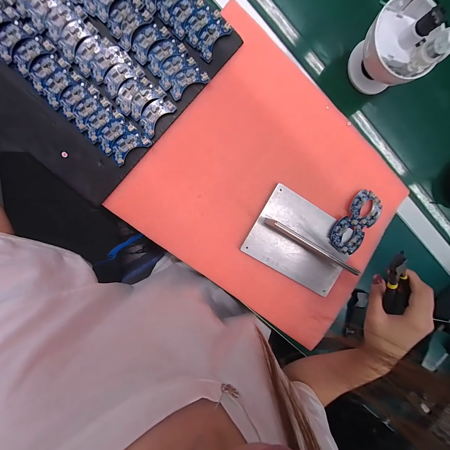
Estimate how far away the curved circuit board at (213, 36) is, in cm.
33.4
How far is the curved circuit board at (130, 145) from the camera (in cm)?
33.7
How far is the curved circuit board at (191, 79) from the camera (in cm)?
33.6
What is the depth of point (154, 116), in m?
0.33
